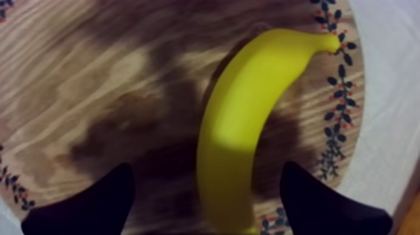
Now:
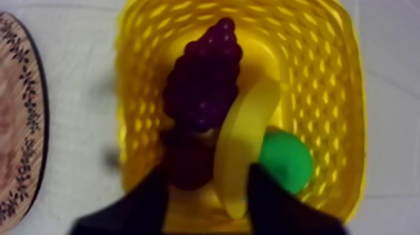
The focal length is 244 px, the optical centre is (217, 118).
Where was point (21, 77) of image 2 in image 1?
[331, 81]
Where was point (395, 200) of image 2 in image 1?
out of view
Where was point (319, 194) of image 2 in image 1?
out of view
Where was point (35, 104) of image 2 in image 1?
[343, 138]
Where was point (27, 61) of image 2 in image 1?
[348, 62]
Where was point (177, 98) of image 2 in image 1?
out of view
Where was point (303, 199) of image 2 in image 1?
out of view
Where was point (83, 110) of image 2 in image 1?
[377, 160]
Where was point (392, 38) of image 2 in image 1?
out of view
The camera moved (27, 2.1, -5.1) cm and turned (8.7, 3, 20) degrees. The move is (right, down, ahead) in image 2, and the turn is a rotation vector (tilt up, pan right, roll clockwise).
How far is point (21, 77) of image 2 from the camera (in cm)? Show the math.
In image 1: (331, 81)
Lens distortion: too large to triangulate
Estimated depth ≈ 19.9 cm
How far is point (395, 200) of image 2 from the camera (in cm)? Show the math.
In image 1: out of view, so can't triangulate
Estimated depth ≈ 29.5 cm
